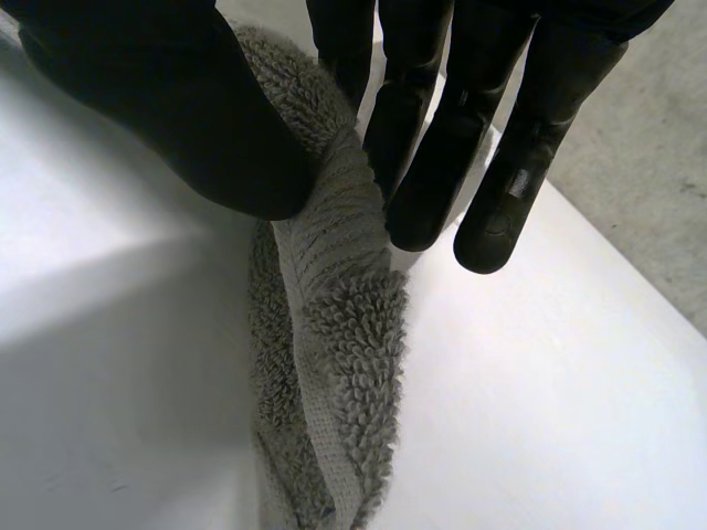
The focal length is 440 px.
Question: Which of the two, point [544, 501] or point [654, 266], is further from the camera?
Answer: point [654, 266]

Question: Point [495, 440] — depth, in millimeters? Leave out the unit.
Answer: 309

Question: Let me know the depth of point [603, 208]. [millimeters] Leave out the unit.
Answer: 579

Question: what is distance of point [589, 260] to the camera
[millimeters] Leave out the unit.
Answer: 526

